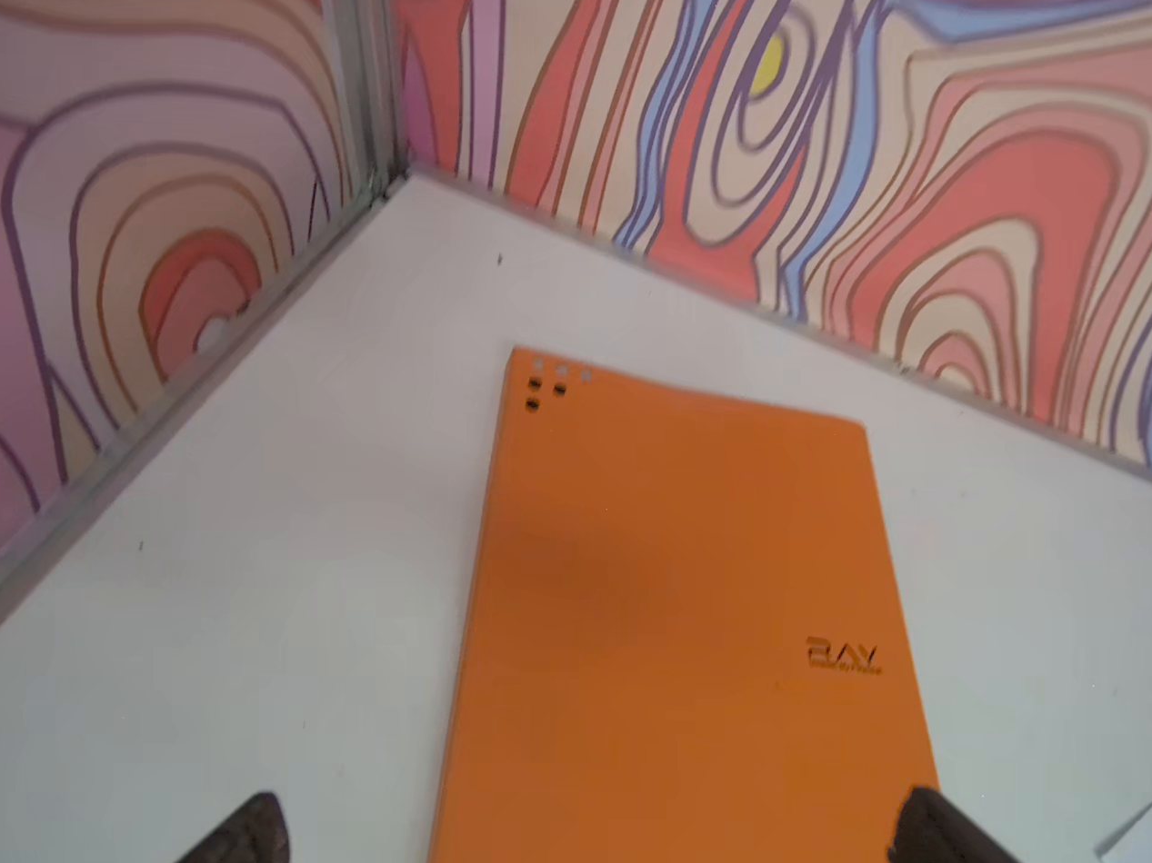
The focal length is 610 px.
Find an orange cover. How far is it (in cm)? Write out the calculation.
Pixel: (691, 741)
Endpoints: (457, 693), (934, 767)
Apparent size = √((934 − 457)² + (767 − 693)²) = 483 px
Physical size ≈ 23.3 cm
Distance = focal length × physical size ÷ apparent size = 610 × 23.3 ÷ 483 = 29.4 cm
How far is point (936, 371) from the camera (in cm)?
47.5
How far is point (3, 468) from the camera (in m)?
0.295
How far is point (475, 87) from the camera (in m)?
0.443
